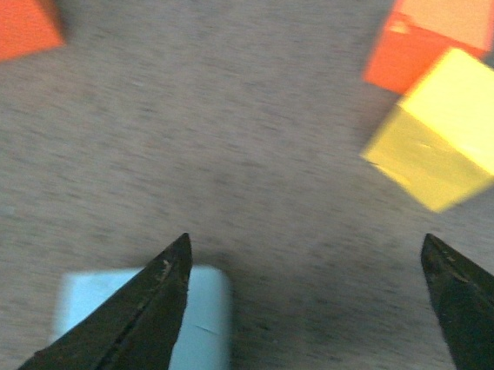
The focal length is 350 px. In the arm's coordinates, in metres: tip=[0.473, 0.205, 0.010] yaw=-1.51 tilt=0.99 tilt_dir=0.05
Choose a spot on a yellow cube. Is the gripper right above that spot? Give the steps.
Yellow cube: at (454, 131)
Spot straight below the gripper: (281, 287)
Error right in the image ≈ 0.075 m
Error up in the image ≈ 0.059 m
Image right, in the arm's axes = (cos(yaw), sin(yaw)) = (cos(-1.51), sin(-1.51)) = (0.061, -0.998)
Image up, in the arm's axes = (-sin(yaw), cos(yaw)) = (0.998, 0.061)
Move = error right × image right + error up × image up = 0.075 × (0.061, -0.998) + 0.059 × (0.998, 0.061) = (0.063, -0.071) m
New position = tip + move = (0.473, 0.205) + (0.063, -0.071) = (0.536, 0.134) m
Distance to move = √(0.063² + (-0.071)²) = 0.095 m
Lined up (within 0.02 m)? 0.095 ≥ 0.02, so no
